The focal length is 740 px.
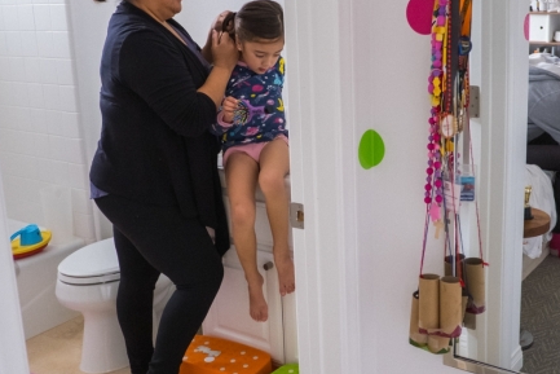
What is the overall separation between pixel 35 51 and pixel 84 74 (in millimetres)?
269

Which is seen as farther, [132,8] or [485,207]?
[132,8]

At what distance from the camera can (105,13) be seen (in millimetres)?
3170

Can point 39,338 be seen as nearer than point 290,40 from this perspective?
No

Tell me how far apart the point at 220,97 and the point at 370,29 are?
0.74 m

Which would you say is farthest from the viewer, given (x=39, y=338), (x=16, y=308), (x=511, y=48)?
(x=39, y=338)

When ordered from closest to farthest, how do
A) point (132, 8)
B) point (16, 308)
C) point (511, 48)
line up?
point (16, 308), point (511, 48), point (132, 8)

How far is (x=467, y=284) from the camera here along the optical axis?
1.43 m

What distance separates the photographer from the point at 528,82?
1.29m

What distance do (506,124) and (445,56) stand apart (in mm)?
170

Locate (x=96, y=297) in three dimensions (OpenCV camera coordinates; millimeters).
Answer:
(-645, 386, 2647)

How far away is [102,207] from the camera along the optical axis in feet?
7.24

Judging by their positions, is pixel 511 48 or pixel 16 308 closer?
pixel 16 308

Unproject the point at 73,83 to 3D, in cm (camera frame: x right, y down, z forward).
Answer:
(-87, -44, 314)

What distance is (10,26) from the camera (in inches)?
129

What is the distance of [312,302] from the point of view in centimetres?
165

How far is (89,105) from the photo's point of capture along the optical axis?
10.5 feet

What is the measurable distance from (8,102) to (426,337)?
8.55ft

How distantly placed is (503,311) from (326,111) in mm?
526

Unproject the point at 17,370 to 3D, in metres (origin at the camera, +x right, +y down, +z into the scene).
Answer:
(-0.36, 0.25, 1.05)

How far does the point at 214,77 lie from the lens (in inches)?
82.0

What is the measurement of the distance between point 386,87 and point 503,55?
0.80 feet

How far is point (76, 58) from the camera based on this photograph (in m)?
3.11
